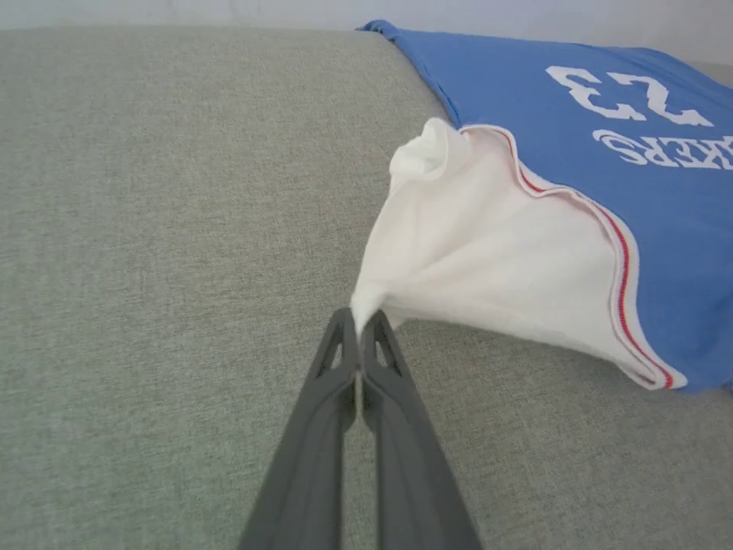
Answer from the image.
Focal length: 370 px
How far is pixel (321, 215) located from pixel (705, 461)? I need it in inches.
9 in
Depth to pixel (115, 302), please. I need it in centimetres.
15 cm
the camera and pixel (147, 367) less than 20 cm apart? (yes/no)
yes
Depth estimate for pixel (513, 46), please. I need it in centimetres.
34 cm
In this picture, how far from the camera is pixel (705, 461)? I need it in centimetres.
16 cm
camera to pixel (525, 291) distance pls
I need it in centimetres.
15 cm
